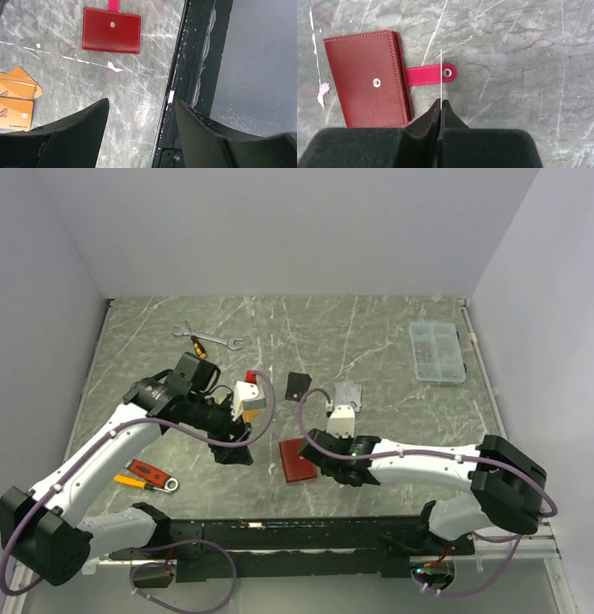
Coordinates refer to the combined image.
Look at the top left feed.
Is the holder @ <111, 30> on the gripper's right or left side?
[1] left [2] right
1
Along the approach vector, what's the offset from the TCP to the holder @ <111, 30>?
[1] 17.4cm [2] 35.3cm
1
